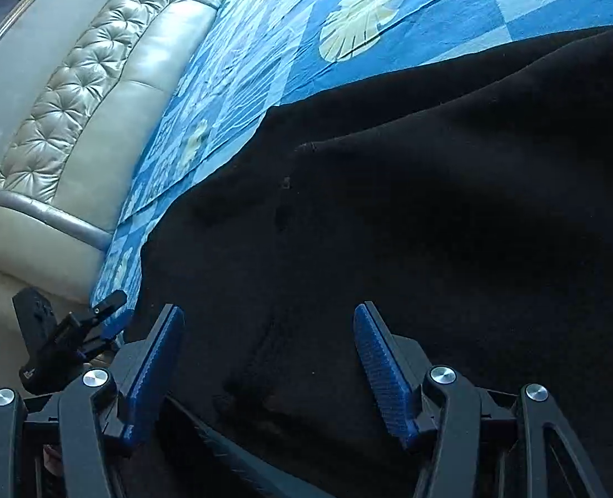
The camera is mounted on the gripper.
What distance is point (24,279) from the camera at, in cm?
~85.4 cm.
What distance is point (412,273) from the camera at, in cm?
~12.5 cm.
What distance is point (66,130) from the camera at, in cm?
~99.3 cm.
